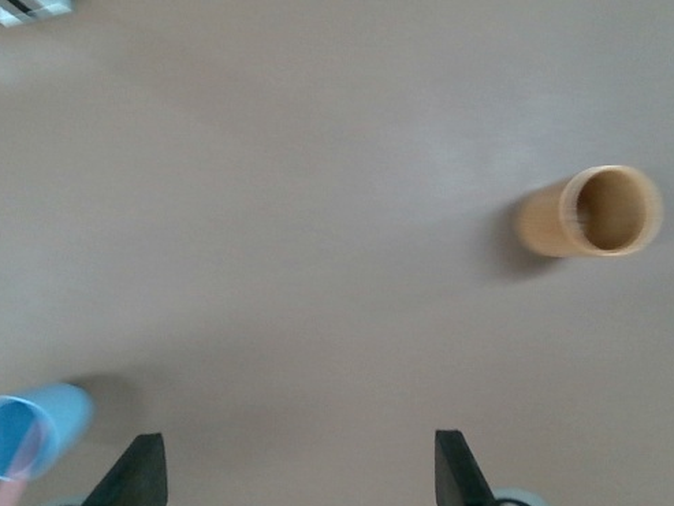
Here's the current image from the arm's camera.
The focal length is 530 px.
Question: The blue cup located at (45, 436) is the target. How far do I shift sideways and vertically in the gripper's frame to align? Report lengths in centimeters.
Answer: left 25.8; down 14.9

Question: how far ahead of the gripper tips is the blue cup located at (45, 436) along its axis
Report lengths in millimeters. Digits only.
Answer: 315

